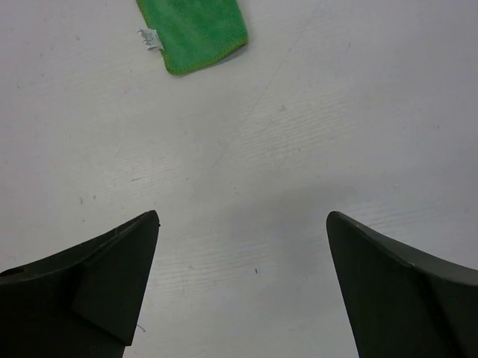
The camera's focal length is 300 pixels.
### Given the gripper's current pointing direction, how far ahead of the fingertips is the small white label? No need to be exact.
19 centimeters

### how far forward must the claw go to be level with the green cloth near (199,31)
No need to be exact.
18 centimeters

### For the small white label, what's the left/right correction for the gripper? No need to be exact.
left by 9 centimeters

